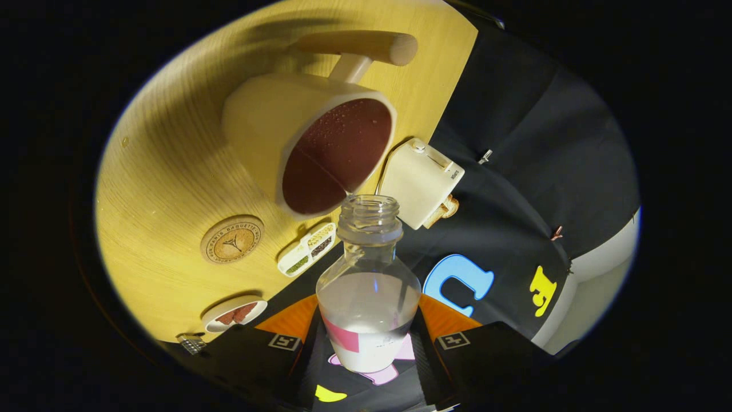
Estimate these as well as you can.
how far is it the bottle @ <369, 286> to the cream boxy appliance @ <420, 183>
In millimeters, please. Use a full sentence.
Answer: The actual distance between the bottle @ <369, 286> and the cream boxy appliance @ <420, 183> is close to 325 millimeters.
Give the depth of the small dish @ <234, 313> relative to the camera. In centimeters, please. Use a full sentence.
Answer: The small dish @ <234, 313> appears at a camera distance of 26.5 centimeters.
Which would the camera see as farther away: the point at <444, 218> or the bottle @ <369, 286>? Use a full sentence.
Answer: Of the point at <444, 218> and the bottle @ <369, 286>, the more remote from the camera is the point at <444, 218>.
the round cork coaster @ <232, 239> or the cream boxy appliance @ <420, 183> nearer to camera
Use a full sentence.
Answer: When the round cork coaster @ <232, 239> and the cream boxy appliance @ <420, 183> are compared by distance to the camera, the closer is the round cork coaster.
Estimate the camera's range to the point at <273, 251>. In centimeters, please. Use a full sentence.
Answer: Looking through the camera, the point at <273, 251> is about 28.1 centimeters away.
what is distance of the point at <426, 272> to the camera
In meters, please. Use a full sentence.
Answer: Looking through the camera, the point at <426, 272> is about 0.639 meters away.
